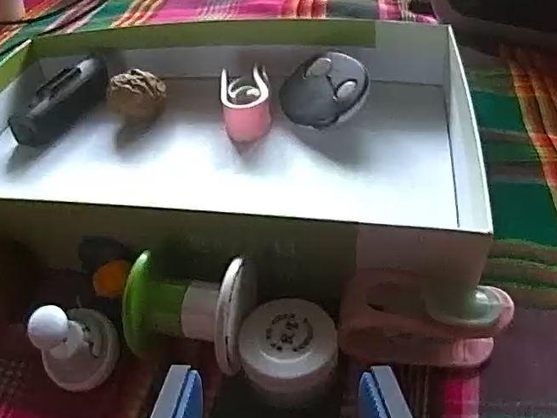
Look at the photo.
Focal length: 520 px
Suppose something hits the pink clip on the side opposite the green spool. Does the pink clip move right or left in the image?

Left

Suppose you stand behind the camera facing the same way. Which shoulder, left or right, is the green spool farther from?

Right

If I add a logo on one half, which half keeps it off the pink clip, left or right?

Left

